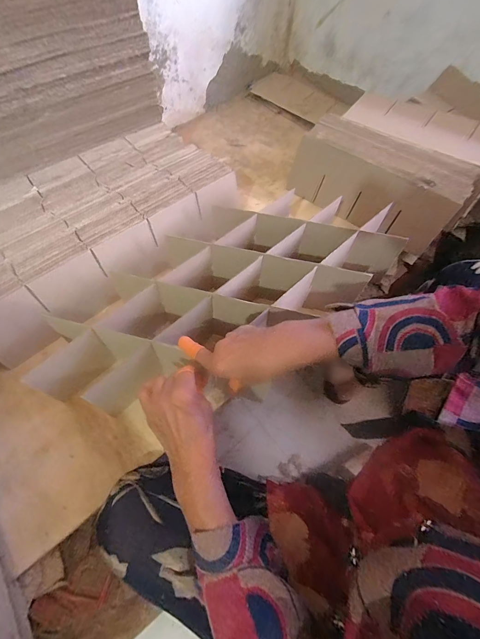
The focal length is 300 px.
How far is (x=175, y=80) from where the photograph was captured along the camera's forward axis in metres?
0.747

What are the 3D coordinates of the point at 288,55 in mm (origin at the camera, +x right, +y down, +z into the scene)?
(164, -905, 935)

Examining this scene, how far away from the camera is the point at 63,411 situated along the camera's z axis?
48.3cm

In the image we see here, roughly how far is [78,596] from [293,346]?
48.9 centimetres

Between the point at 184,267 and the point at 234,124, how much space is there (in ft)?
2.198

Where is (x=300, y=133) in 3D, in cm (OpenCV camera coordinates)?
(17.8, -56.8, 85.7)

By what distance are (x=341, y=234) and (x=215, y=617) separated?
0.525 meters

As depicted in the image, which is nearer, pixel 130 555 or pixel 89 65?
pixel 130 555

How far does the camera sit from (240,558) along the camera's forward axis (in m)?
0.302

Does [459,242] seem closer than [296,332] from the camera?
No

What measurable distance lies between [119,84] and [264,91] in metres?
0.540

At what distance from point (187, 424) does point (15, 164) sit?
61.5 cm

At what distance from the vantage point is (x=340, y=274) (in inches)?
19.43

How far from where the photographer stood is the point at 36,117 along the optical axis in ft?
1.641

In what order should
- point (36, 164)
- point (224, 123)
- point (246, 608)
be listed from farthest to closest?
point (224, 123), point (36, 164), point (246, 608)

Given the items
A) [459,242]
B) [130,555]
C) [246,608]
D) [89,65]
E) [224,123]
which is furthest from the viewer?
[224,123]

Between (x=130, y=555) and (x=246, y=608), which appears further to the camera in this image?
(x=130, y=555)

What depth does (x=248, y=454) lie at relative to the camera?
0.803 metres

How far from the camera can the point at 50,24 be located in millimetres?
419

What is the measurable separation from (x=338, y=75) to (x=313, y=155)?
0.545 metres

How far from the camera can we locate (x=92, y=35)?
462mm

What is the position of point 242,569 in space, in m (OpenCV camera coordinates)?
(0.000, 0.222, 0.298)

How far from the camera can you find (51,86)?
483mm
